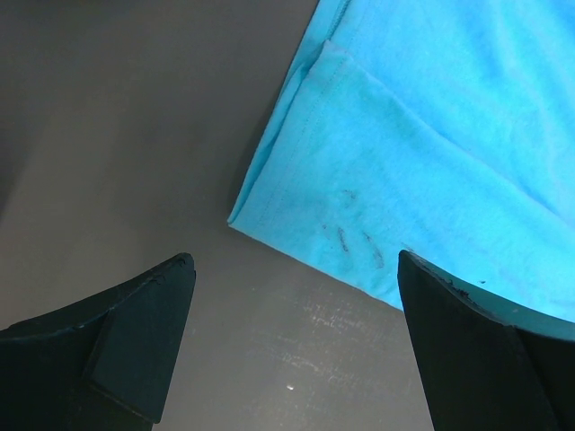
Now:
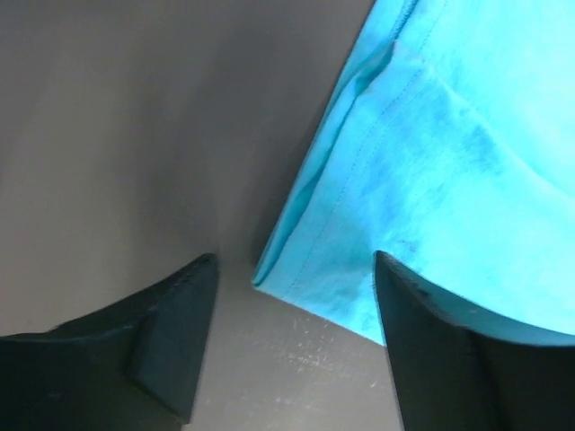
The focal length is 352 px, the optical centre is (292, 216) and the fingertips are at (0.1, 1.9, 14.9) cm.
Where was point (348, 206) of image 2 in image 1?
[300, 163]
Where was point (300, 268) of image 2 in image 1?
[264, 208]
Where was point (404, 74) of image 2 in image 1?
[333, 62]
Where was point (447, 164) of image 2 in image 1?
[375, 132]
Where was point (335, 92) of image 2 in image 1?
[286, 80]
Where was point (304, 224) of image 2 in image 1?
[265, 175]
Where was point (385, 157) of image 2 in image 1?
[327, 126]
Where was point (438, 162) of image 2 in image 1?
[368, 130]
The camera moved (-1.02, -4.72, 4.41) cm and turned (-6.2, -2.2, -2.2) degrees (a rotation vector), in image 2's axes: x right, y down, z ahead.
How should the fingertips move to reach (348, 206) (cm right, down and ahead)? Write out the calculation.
Same point in image 1: (300, 163)
Lens distortion: small
With the camera's turn undone = (300, 163) rotated by (6.2, 2.2, 2.2) degrees = (317, 124)
Parallax in y = 124 − 206 = -82 px
Pixels from centre = 124 − 216 = -92 px
Depth = (focal length × move down − pixels from centre × move ahead) ÷ parallax = (352 × (-4.72) − (-92) × 4.41) ÷ (-82) = (-1661.44 − (-405.72)) ÷ (-82) = -1255.72 ÷ (-82) = 15.3 cm
Right of the camera = (x − centre x) × depth ÷ focal length = (348 − 292) × 15.3 ÷ 352 = 2.4 cm
Down from the camera = (y − centre y) × depth ÷ focal length = (206 − 216) × 15.3 ÷ 352 = -0.4 cm
Offset = (right, down, depth) − fingertips = (2.4, -0.4, 15.3) − (0.1, 1.9, 14.9) = (2.3, -2.3, 0.4) cm
If I closed now, would that point be between the fingertips? no
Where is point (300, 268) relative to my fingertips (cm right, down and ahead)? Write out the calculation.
Same point in image 1: (264, 208)
Lens distortion: small
With the camera's turn undone = (264, 208) rotated by (6.2, 2.2, 2.2) degrees = (278, 169)
Parallax in y = 169 − 268 = -99 px
Pixels from centre = 169 − 216 = -47 px
Depth = (focal length × move down − pixels from centre × move ahead) ÷ parallax = (352 × (-4.72) − (-47) × 4.41) ÷ (-99) = (-1661.44 − (-207.27)) ÷ (-99) = -1454.17 ÷ (-99) = 14.7 cm
Right of the camera = (x − centre x) × depth ÷ focal length = (300 − 292) × 14.7 ÷ 352 = 0.3 cm
Down from the camera = (y − centre y) × depth ÷ focal length = (268 − 216) × 14.7 ÷ 352 = 2.2 cm
Offset = (right, down, depth) − fingertips = (0.3, 2.2, 14.7) − (0.1, 1.9, 14.9) = (0.2, 0.3, -0.2) cm
If I closed now, would that point be between the fingertips? yes
